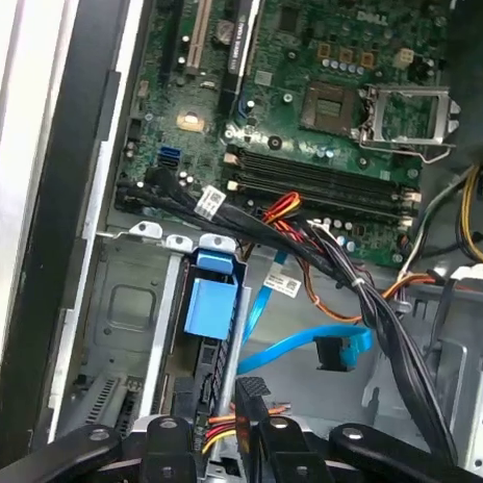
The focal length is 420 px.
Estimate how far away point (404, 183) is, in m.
0.332
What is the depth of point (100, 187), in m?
0.185
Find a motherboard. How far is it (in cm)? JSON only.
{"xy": [277, 90], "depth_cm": 34.1}
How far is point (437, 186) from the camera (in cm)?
35.1
